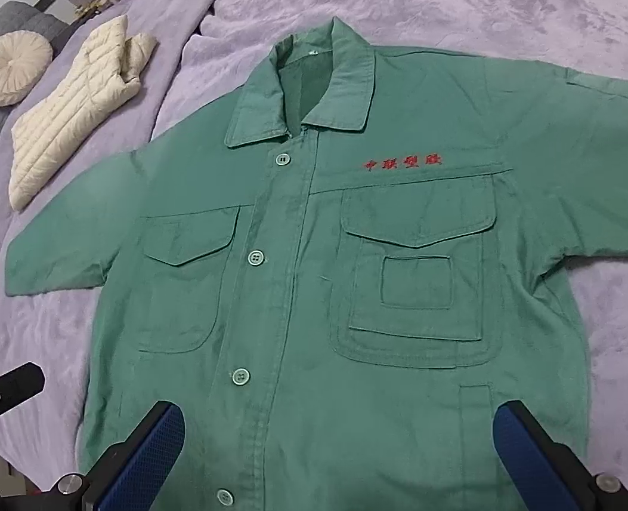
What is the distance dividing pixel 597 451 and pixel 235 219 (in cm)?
37.9

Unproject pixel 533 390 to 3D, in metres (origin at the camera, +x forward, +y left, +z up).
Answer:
(0.193, -0.144, -0.086)

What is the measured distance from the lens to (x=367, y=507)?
0.667 ft

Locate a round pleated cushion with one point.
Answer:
[12, 68]

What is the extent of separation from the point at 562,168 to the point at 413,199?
5.31 inches

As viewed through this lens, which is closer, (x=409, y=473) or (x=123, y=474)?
(x=123, y=474)

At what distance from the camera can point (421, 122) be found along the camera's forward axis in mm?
320

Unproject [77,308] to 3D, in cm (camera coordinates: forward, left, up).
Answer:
(42.3, 33.2, -6.4)

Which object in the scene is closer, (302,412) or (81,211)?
(302,412)

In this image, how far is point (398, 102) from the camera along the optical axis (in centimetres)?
33.9

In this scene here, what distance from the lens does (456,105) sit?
1.019 feet

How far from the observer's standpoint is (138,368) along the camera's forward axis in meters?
0.335

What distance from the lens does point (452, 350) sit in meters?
0.233

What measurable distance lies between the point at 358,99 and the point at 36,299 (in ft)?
1.928

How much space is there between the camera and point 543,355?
0.199 m

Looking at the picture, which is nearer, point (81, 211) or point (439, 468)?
point (439, 468)

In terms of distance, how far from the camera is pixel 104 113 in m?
0.516

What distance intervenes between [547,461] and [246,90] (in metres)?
0.463
